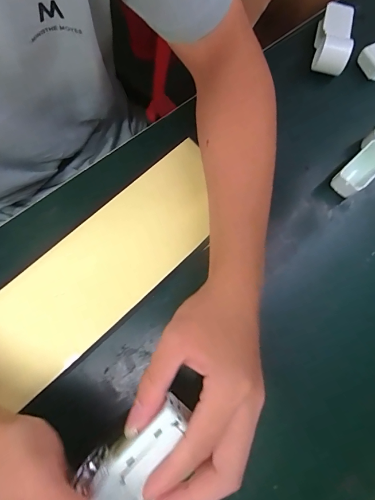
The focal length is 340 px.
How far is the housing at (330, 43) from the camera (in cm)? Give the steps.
Edge pixels: (341, 3), (326, 74)
Physical size ≈ 8.8 cm
Size in pixels = sqrt((341 - 326)^2 + (74 - 3)^2) = 73 px
Distance = focal length * physical size / size in pixels = 340 * 8.8 / 73 = 41.0 cm
